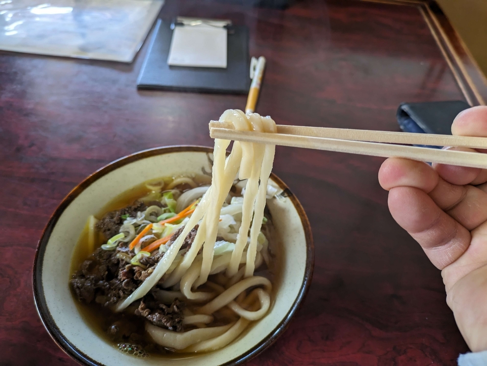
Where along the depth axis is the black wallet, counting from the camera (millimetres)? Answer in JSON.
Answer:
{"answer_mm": 429}
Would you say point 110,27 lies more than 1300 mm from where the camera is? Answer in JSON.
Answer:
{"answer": false}
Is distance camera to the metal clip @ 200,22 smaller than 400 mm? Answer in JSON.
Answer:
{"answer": false}
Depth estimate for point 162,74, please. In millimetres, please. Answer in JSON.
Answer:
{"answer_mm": 495}
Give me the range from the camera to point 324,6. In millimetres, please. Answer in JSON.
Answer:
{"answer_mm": 669}
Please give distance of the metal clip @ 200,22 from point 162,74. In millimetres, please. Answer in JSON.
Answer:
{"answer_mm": 137}
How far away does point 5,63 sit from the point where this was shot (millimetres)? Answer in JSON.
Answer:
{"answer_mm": 494}
